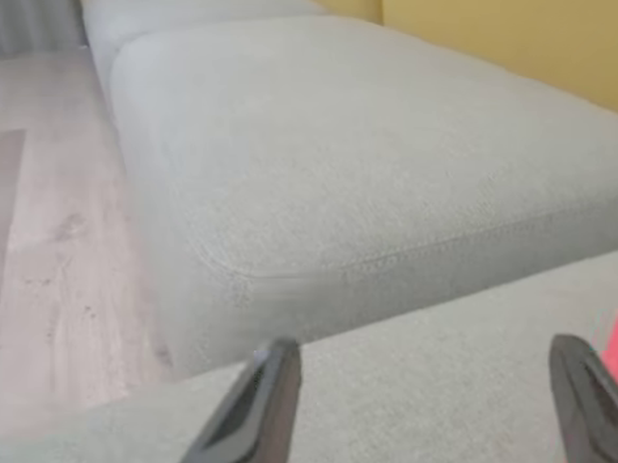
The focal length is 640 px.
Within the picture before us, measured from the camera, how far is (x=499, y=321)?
13.22 inches

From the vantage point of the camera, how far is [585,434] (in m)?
0.079

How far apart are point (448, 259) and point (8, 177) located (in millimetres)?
1488

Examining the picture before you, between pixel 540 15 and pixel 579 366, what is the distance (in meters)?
0.976

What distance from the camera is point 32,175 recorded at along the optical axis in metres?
1.724

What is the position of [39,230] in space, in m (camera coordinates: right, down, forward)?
(-0.542, 0.004, 1.427)

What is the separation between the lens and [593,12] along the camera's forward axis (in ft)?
2.746

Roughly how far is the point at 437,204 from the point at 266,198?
149 mm

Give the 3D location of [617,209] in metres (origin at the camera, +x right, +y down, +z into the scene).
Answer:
(0.286, -0.022, 0.563)

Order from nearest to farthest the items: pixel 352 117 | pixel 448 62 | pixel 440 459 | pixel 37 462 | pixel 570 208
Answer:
pixel 440 459 < pixel 37 462 < pixel 570 208 < pixel 352 117 < pixel 448 62

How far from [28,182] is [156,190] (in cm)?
108.5

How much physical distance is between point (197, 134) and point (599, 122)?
45.1 centimetres

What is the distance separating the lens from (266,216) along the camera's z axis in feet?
1.817

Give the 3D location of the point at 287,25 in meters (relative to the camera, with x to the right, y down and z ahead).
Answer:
(-0.034, -0.389, 1.291)

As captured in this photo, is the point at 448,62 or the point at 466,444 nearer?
the point at 466,444

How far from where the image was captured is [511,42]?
1.033 m

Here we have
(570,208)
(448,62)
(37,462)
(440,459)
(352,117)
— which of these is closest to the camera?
(440,459)

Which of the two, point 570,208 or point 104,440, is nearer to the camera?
point 104,440

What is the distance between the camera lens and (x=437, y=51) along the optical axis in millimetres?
1056

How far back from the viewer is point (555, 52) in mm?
922

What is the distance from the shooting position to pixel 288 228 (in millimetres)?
533

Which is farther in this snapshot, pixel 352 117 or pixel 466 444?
pixel 352 117

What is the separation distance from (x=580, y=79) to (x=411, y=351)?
2.304ft
